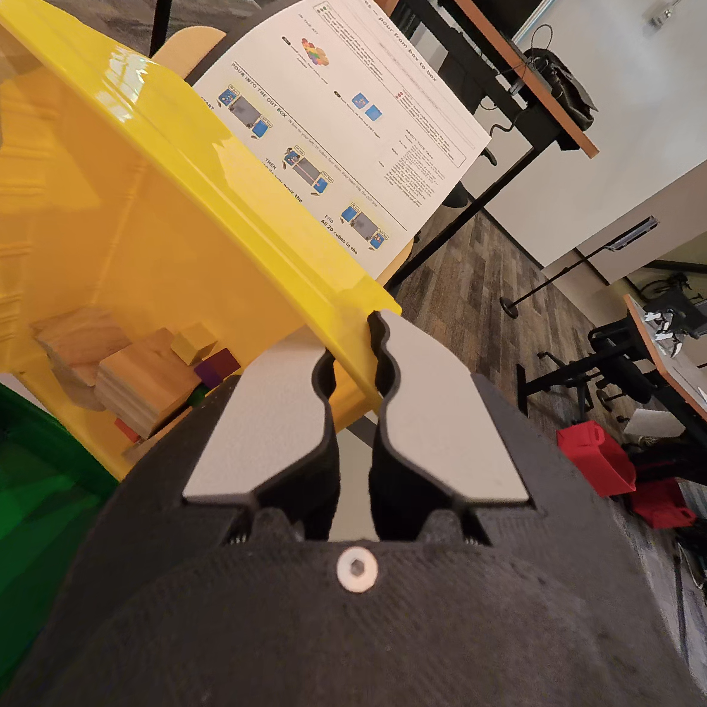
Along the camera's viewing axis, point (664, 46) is 2.832m out.
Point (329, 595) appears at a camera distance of 0.048m.
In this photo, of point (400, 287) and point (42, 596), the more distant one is point (400, 287).
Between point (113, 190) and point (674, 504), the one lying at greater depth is point (674, 504).
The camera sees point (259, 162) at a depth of 0.161m.
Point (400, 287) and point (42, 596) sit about 2.133m from each other.
